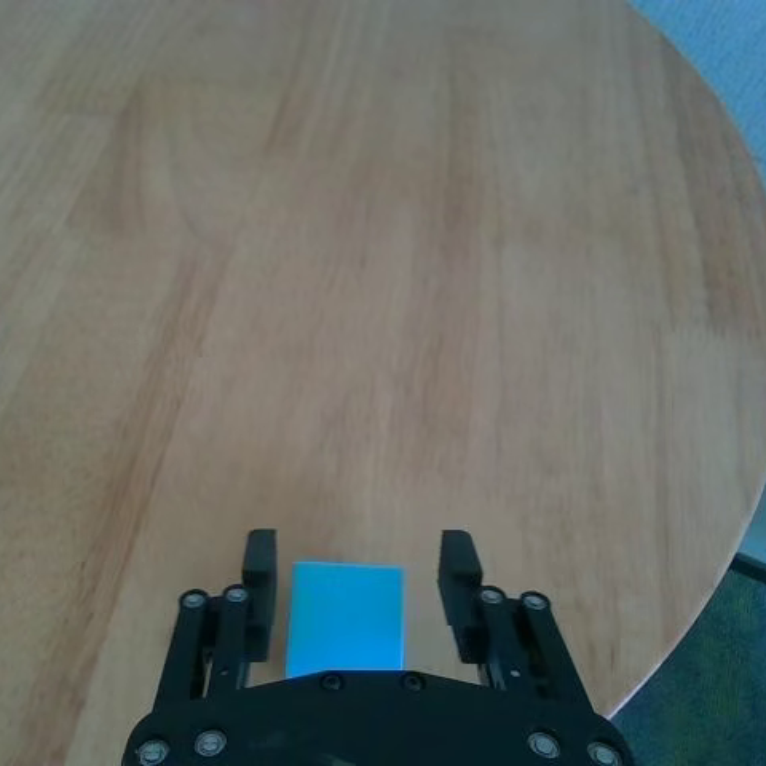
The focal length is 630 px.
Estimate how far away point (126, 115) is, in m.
0.31
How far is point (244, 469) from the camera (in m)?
0.22
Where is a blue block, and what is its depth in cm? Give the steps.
Location: (345, 616)
Opposite edges: (289, 619), (404, 619)
Size in the image = 404 - 289 = 115 px
Actual size: about 3.0 cm
Depth = focal length * actual size / size in the image = 630 * 3.0 / 115 = 16.4 cm
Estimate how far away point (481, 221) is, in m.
0.28
